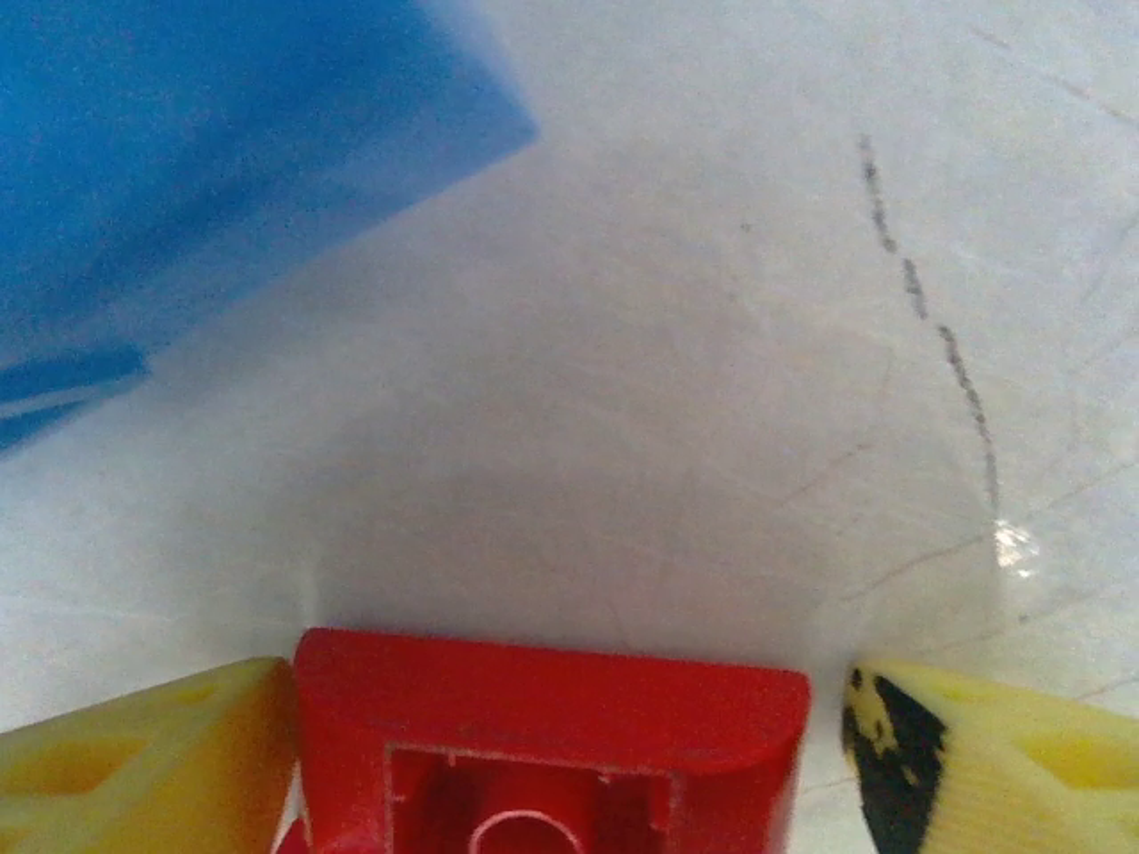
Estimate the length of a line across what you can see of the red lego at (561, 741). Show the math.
True span: about 5.6 cm
Endpoints: (301, 741), (799, 741)
Span in the image = 799 - 301 = 498 px
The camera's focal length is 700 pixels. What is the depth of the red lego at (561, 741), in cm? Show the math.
Distance from the camera = focal length * true span / span in the image = 700 * 5.6 / 498 = 7.9 cm
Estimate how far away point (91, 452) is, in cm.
9.2
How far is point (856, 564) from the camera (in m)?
0.086
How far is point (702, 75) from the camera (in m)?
0.074
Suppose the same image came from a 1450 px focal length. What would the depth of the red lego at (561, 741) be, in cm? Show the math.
Distance from the camera = focal length * true span / span in the image = 1450 * 5.6 / 498 = 16.3 cm
